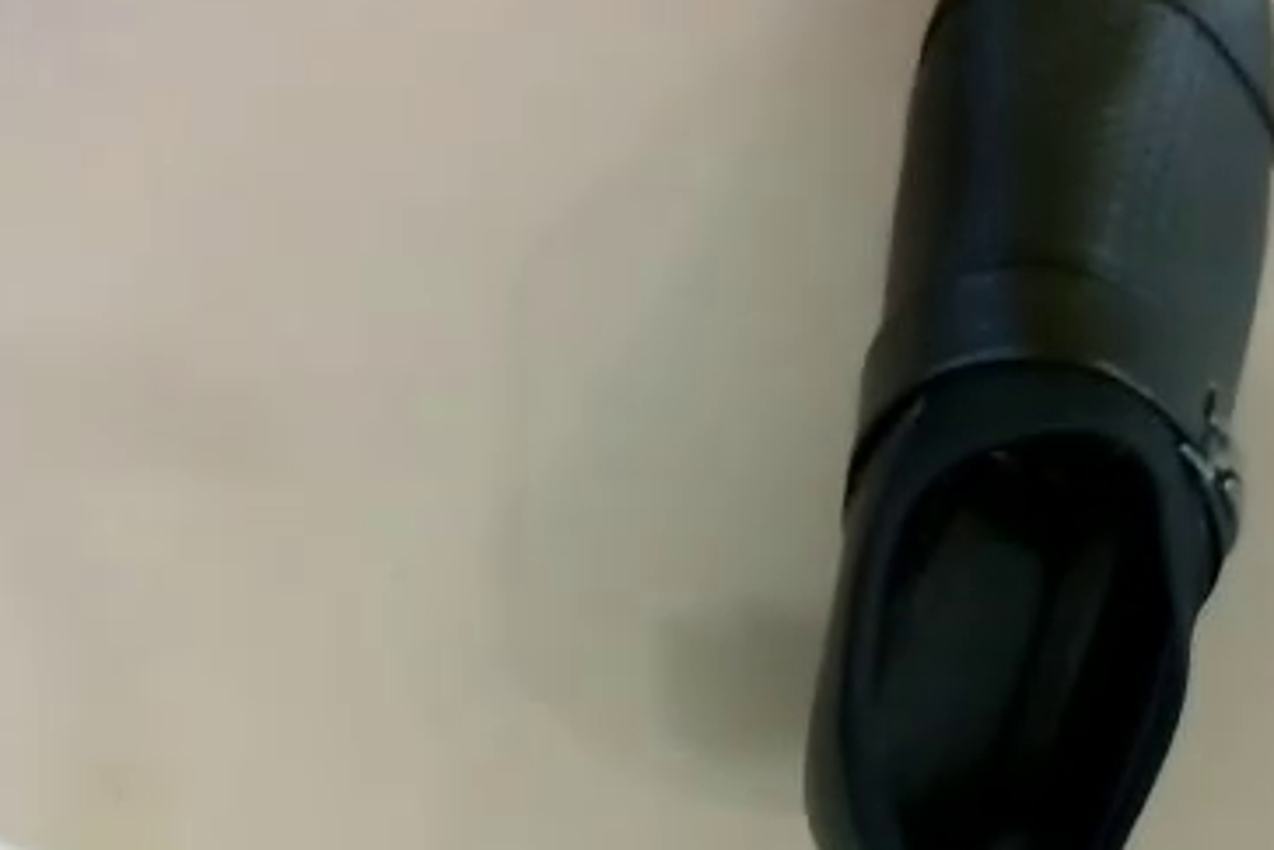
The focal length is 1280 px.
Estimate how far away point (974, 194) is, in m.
0.23
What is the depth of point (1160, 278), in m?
0.23
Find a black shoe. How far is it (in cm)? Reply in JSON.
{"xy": [953, 820], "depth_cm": 27.9}
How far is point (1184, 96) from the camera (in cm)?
24.5
